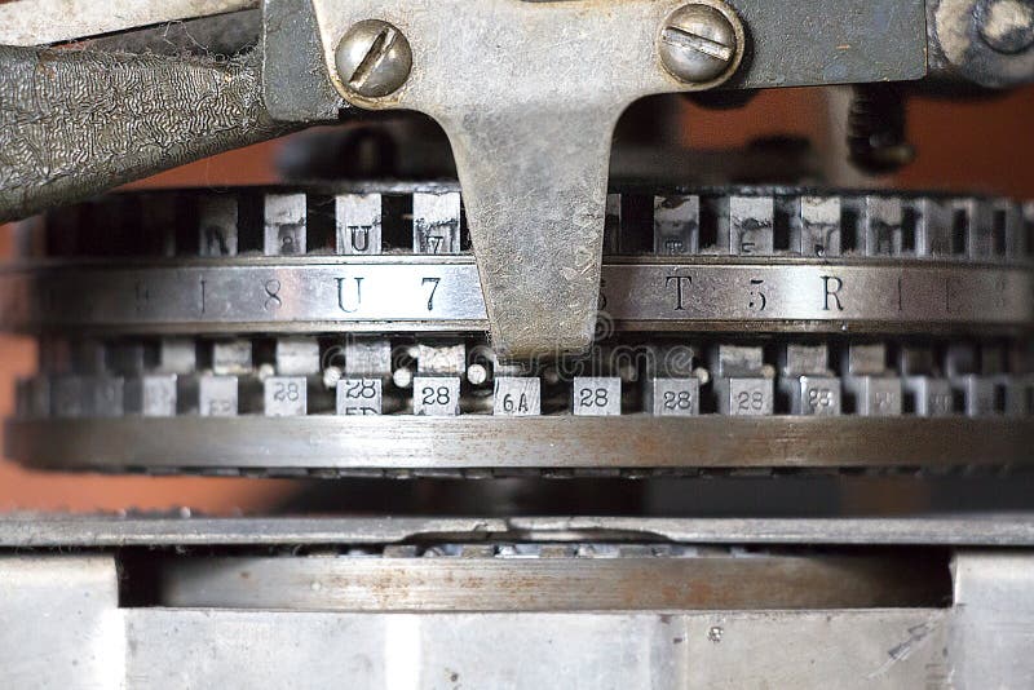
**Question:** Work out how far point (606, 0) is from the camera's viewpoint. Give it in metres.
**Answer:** 0.311 metres.

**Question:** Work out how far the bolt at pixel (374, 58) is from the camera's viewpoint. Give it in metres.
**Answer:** 0.311 metres.

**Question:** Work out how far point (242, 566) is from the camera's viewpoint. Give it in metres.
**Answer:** 0.330 metres.

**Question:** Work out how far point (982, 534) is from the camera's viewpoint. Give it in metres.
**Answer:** 0.314 metres.

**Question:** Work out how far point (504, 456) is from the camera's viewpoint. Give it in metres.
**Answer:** 0.333 metres.

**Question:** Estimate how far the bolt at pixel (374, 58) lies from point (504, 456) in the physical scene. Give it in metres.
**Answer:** 0.069 metres.

